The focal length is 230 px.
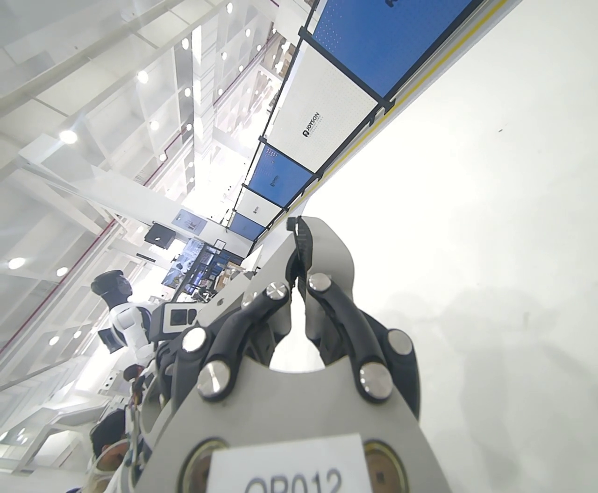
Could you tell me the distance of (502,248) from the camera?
0.155 m

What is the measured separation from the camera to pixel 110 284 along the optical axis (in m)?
1.359

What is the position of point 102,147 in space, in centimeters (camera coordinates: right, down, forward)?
(-463.0, -199.7, 474.7)

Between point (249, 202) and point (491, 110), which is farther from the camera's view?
point (249, 202)

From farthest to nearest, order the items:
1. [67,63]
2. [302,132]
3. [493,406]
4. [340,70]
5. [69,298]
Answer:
1. [69,298]
2. [67,63]
3. [302,132]
4. [340,70]
5. [493,406]

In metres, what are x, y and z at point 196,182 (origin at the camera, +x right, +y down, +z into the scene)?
(-3.286, -1.613, 6.454)

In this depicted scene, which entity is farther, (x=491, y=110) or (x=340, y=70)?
(x=340, y=70)

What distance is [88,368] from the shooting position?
5331 millimetres

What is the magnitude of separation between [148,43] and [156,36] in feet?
0.864

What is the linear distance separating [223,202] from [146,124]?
2.716m

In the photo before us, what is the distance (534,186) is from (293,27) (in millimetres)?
7886

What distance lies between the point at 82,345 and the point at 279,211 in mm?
6615

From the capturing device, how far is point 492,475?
0.350ft

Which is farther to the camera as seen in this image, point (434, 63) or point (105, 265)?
point (105, 265)

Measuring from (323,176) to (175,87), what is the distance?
539.2cm

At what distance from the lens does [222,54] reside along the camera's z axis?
5955 mm

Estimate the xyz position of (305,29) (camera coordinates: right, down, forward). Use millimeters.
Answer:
(16, -1767, 1807)

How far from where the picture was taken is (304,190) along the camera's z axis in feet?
11.859

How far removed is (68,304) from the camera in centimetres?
535.7

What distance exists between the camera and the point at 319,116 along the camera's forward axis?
2431mm

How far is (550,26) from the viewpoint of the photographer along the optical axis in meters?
0.203

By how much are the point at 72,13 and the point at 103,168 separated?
110.86 inches

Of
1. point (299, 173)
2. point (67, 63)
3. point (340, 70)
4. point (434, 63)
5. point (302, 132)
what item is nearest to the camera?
point (434, 63)
